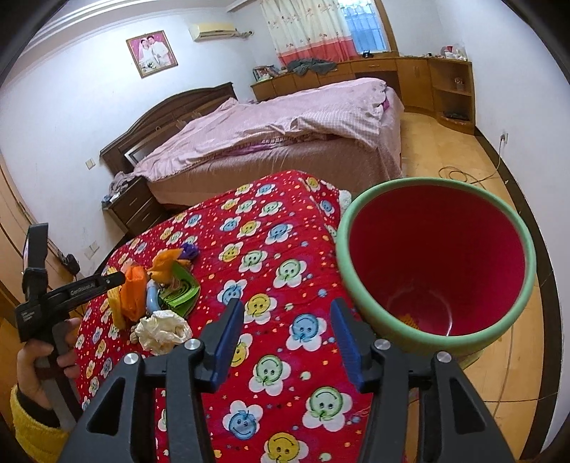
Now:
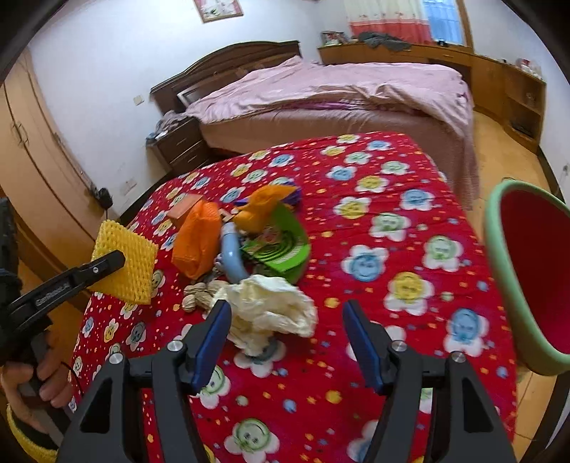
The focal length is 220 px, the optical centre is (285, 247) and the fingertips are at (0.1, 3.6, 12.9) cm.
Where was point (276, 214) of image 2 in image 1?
[175, 269]
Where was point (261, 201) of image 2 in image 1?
[160, 263]
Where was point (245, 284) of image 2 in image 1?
[152, 316]
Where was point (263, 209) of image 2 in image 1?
[164, 268]
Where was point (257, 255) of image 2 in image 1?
[165, 299]
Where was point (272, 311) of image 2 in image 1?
[164, 330]
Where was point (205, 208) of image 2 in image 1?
[134, 271]
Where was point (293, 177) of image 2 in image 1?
[197, 235]
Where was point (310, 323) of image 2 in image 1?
[187, 335]
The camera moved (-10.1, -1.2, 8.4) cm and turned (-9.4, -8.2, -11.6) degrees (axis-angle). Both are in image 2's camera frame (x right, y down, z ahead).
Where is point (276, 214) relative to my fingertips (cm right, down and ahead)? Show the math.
Same point in image 1: (175, 269)
Lens distortion: too large to triangulate
Estimated depth ≈ 20.3 cm
Right of the camera = (x - centre x) * depth / focal length = (276 - 285) * 20.3 / 220 = -0.8 cm
Down from the camera = (y - centre y) * depth / focal length = (214 - 247) * 20.3 / 220 = -3.0 cm
Offset = (right, down, depth) - fingertips = (-0.8, -3.0, 20.3) - (0.1, 3.6, 12.9) = (-0.9, -6.6, 7.4) cm
Between the fingers? no
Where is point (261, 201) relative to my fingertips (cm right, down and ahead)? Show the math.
Same point in image 1: (160, 263)
Lens distortion: too large to triangulate
Estimated depth ≈ 18.5 cm
Right of the camera ≈ -2.1 cm
Down from the camera ≈ -4.0 cm
Offset = (right, down, depth) - fingertips = (-2.1, -4.0, 18.5) - (0.1, 3.6, 12.9) = (-2.2, -7.6, 5.6) cm
Between the fingers? no
